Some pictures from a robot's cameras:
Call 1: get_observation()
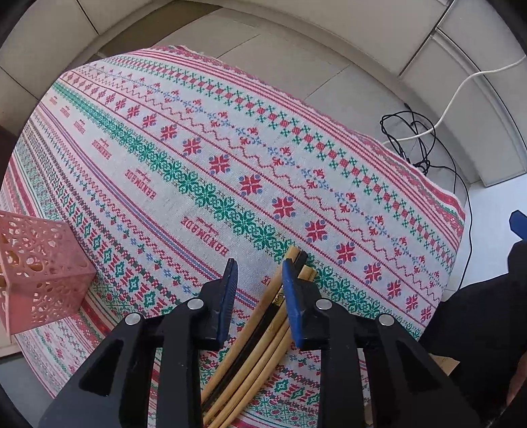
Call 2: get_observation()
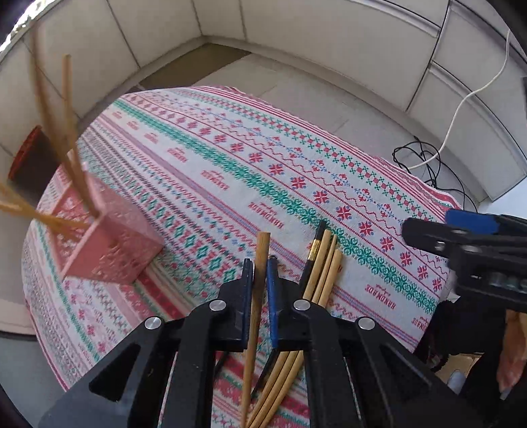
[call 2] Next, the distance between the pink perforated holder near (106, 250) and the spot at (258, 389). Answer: 18.2 cm
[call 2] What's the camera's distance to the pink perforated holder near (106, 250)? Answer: 13.1 cm
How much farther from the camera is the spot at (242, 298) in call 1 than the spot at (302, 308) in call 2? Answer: 5.9 cm
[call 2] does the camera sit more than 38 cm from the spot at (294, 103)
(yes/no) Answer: yes
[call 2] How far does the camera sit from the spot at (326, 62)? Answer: 55.8 cm
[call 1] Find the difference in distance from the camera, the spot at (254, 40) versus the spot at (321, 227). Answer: 34.6 cm
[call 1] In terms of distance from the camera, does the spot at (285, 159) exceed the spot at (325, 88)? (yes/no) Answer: no
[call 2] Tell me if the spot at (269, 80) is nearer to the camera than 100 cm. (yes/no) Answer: yes
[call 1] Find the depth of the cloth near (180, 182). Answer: 14.7 cm
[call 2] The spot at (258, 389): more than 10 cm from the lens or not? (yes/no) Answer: yes
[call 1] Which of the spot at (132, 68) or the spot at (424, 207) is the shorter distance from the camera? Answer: the spot at (424, 207)
